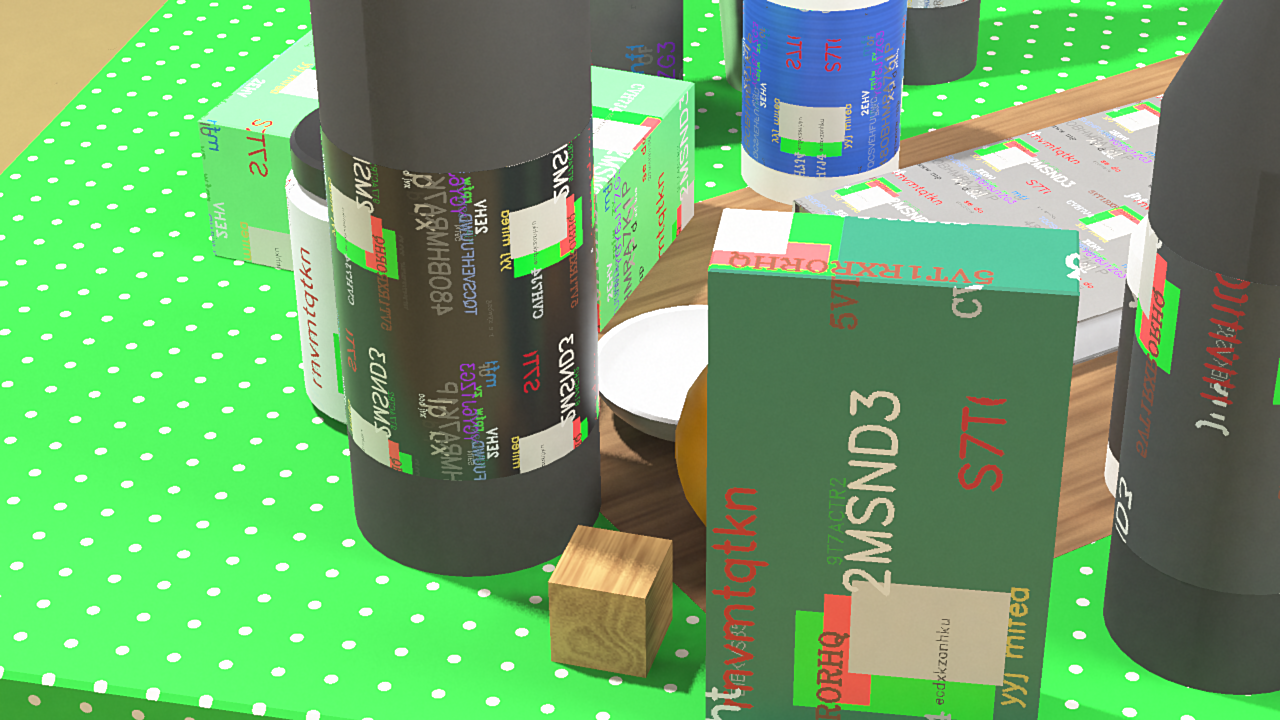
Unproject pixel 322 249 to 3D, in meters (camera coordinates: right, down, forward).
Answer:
(-0.113, -0.039, 0.860)

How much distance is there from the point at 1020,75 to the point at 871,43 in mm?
171

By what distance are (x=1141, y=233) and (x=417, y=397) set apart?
0.821 ft

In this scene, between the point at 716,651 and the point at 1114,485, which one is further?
the point at 1114,485

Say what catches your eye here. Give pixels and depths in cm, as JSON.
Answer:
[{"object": "box", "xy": [883, 464], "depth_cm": 69.1}]

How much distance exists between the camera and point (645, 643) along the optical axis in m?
0.771

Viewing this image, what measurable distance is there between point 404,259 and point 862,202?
30.0 centimetres

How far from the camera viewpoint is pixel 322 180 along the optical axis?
84.8 cm

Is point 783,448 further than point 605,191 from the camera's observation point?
No

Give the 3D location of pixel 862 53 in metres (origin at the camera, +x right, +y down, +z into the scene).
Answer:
(0.093, -0.128, 1.012)

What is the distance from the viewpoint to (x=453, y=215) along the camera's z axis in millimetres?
751

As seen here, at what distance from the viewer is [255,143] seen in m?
0.978

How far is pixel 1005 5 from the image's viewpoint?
48.46 inches

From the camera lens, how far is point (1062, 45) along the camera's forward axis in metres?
1.189

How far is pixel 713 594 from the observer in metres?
0.724

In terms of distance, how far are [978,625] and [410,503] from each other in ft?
0.675

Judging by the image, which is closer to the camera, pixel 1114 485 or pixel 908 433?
pixel 908 433

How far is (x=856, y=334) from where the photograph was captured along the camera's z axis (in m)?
0.669
